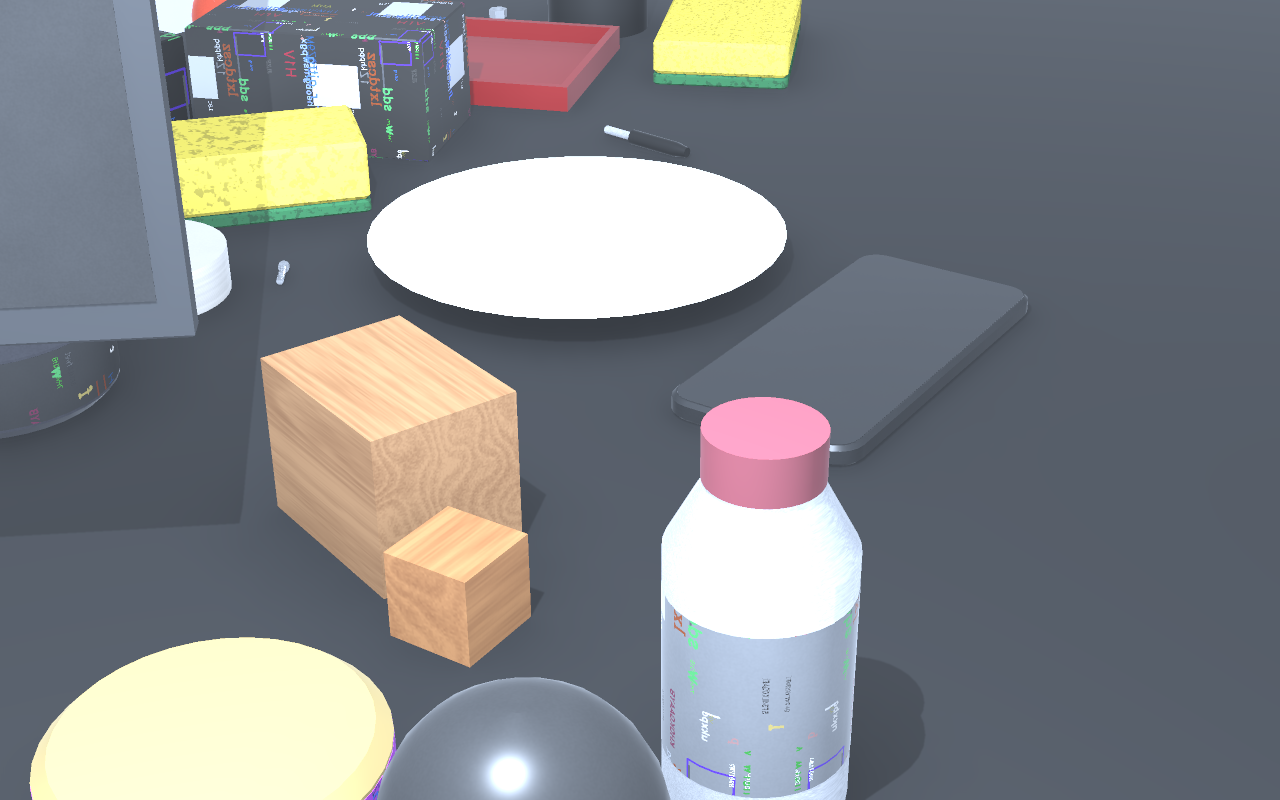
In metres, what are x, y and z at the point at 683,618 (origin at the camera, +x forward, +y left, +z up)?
(0.418, -0.010, -0.051)

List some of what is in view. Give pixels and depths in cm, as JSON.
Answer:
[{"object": "box", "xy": [339, 64], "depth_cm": 84.9}, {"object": "sponge", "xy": [272, 166], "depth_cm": 78.4}]

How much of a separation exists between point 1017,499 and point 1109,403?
80 millimetres

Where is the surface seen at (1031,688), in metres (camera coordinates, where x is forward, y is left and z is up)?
(0.494, -0.109, -0.080)

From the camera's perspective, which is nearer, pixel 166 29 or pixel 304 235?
pixel 304 235

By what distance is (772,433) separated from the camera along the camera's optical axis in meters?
0.408

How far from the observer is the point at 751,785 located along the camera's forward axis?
0.430 m

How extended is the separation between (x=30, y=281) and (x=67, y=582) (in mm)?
110

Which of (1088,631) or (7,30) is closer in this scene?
(7,30)

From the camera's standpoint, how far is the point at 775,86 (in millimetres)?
957

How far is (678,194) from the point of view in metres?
0.794

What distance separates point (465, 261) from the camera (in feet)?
2.449

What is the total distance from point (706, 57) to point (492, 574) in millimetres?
517

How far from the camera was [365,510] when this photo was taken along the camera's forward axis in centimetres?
52.5

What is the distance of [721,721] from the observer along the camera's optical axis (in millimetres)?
423

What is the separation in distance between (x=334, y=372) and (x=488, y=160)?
0.336m

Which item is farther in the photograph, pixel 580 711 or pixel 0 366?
pixel 0 366

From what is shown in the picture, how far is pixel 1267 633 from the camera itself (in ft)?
1.693
